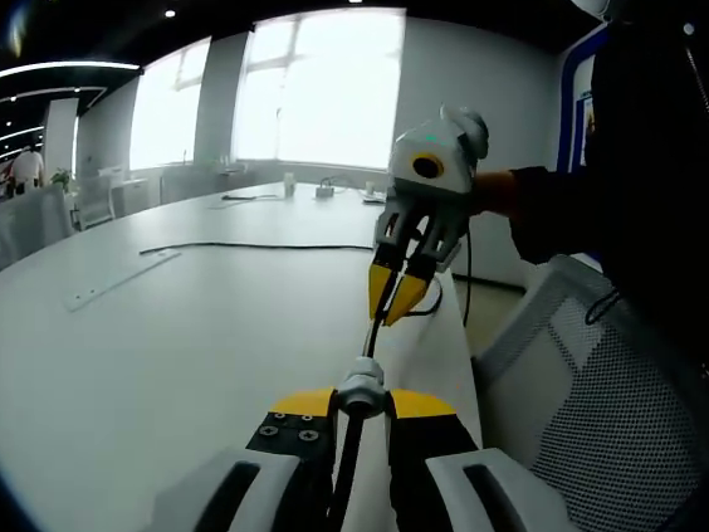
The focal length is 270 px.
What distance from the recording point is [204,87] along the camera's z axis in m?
2.392

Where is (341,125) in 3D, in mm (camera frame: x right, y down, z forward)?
(-134, -1376, 2339)

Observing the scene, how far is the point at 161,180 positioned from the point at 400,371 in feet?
12.426

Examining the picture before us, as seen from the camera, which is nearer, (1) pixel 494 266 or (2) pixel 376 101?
(2) pixel 376 101

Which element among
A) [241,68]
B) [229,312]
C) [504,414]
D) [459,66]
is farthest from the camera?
[241,68]

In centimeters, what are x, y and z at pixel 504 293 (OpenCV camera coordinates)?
(153.7, 27.9, 240.4)

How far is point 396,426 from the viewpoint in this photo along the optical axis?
7.6 centimetres

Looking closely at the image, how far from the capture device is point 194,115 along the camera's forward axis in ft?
8.473

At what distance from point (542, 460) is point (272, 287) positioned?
429 mm

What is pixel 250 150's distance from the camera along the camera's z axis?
2641mm

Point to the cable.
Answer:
(375,327)

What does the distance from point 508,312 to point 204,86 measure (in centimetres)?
425.3

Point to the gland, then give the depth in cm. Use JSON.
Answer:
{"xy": [358, 385], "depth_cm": 11.0}

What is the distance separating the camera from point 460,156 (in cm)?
18.8

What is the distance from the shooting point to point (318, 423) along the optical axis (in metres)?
0.079

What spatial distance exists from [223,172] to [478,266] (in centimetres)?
289.9

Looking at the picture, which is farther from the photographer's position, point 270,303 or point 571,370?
point 270,303

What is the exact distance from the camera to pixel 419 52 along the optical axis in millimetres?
1865

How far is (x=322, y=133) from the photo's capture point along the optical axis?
241.4 cm
